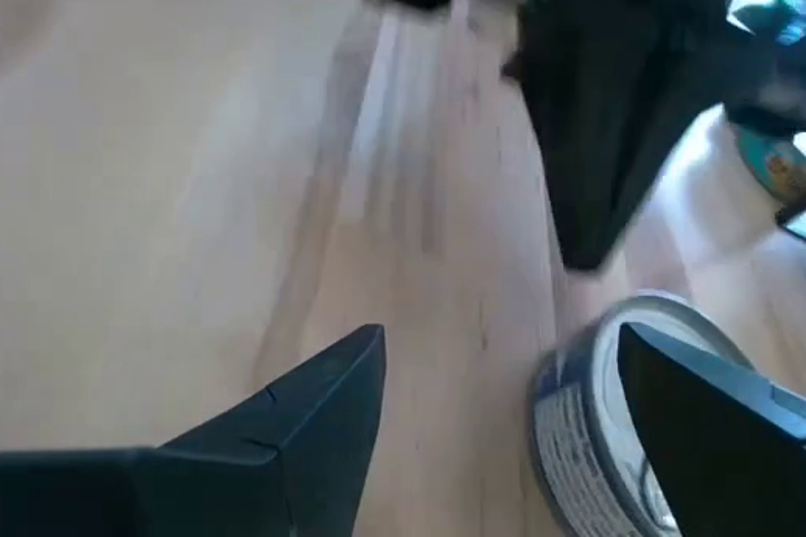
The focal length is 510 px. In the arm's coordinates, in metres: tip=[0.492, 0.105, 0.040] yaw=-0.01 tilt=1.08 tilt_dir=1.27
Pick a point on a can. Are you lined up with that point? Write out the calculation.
Can: pixel (598, 481)
Spot straight below the gripper: (422, 412)
Gap right in the picture: about 0.040 m
Gap up in the picture: about -0.020 m
Picture right, in the arm's axes = (cos(yaw), sin(yaw)) = (cos(-0.01), sin(-0.01)) = (1.000, -0.010)
Picture up, in the arm's axes = (-sin(yaw), cos(yaw)) = (0.010, 1.000)
Move = gap right * picture right + gap up * picture up = 0.040 * (1.000, -0.010) + (-0.020) * (0.010, 1.000) = (0.040, -0.020) m
Goal = tip + move = (0.492, 0.105) + (0.040, -0.020) = (0.532, 0.085) m
Distance to move = sqrt(0.040^2 + (-0.020)^2) = 0.045 m
Lined up (within 0.02 m)? 0.045 >= 0.02, so no
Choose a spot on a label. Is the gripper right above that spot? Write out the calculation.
Label: pixel (570, 466)
Spot straight below the gripper: (422, 412)
Gap right in the picture: about 0.038 m
Gap up in the picture: about -0.014 m
Picture right, in the arm's axes = (cos(yaw), sin(yaw)) = (cos(-0.01), sin(-0.01)) = (1.000, -0.010)
Picture up, in the arm's axes = (-sin(yaw), cos(yaw)) = (0.010, 1.000)
Move = gap right * picture right + gap up * picture up = 0.038 * (1.000, -0.010) + (-0.014) * (0.010, 1.000) = (0.038, -0.014) m
Goal = tip + move = (0.492, 0.105) + (0.038, -0.014) = (0.530, 0.091) m
Distance to move = sqrt(0.038^2 + (-0.014)^2) = 0.040 m
Lined up (within 0.02 m)? 0.040 >= 0.02, so no
